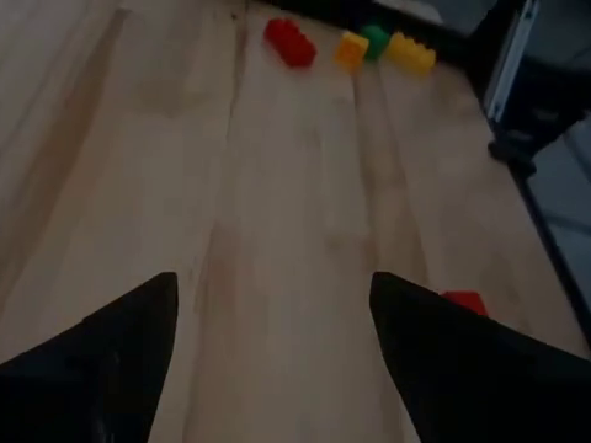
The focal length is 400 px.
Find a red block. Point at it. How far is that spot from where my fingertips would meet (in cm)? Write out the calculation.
Where the fingertips would meet: at (280, 294), depth ≈ 11.0 cm
Red block: at (294, 48), depth ≈ 45.4 cm
Forward = object depth − fingertip depth = 45.4 − 11.0 = 34.4 cm
Right of the fingertips ≈ 4.8 cm
Down from the fingertips ≈ -22.1 cm
Distance = √(forward² + right² + down²) = √(34.4² + 4.8² + (-22.1)²) = 41.2 cm
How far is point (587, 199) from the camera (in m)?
2.169
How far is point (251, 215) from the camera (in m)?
0.319
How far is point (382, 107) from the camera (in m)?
0.465
